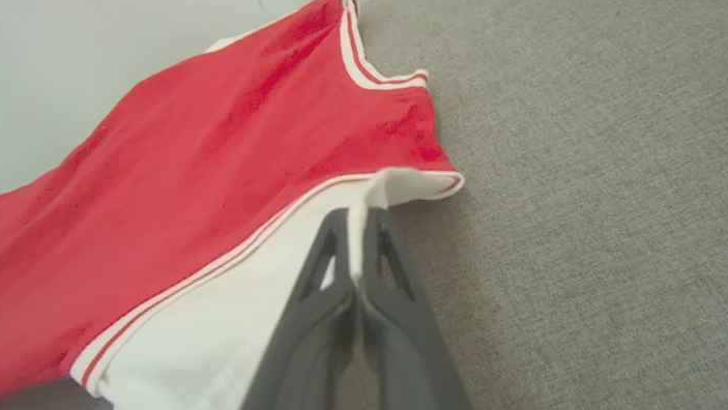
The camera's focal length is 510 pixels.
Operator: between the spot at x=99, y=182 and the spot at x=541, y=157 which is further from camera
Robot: the spot at x=99, y=182
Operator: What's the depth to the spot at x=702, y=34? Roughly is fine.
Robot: about 204 mm
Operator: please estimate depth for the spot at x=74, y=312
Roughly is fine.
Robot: about 237 mm
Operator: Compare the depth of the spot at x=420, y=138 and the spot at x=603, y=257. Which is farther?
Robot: the spot at x=420, y=138
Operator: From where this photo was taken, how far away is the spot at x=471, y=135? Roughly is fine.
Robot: about 228 mm
